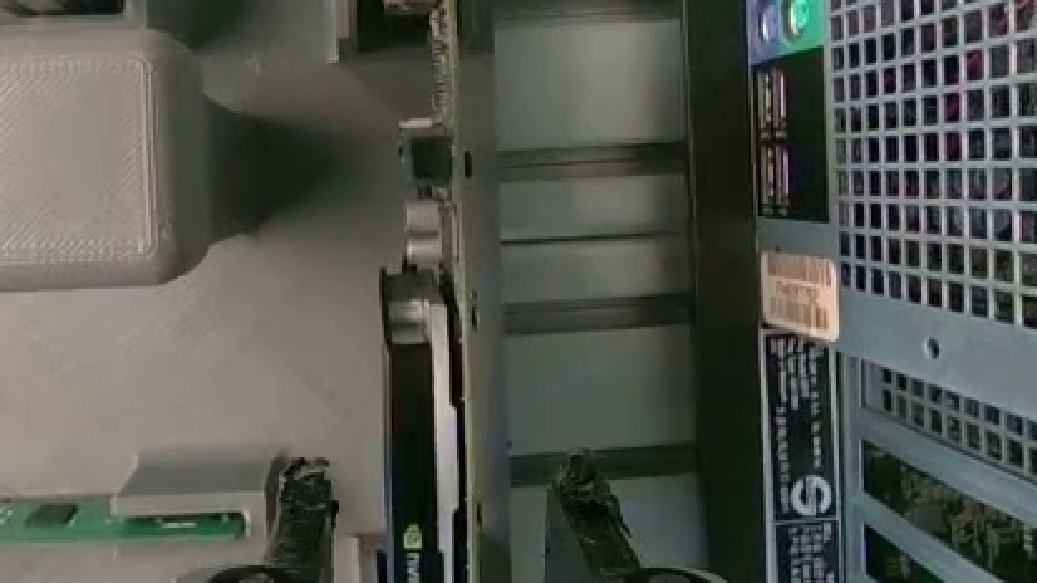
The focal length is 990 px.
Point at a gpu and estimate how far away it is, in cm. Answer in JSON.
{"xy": [430, 350], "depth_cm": 17.6}
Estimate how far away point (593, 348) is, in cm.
25.7
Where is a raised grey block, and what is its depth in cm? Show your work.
Location: (61, 157)
Edge pixels: (64, 30), (77, 288)
Span in the image = √((77 − 64)² + (288 − 30)²) = 258 px
Actual span ≈ 2.9 cm
Depth = focal length × actual span / span in the image = 990 × 2.9 / 258 = 11.1 cm
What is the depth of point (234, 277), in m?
0.249
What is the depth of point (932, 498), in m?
0.200
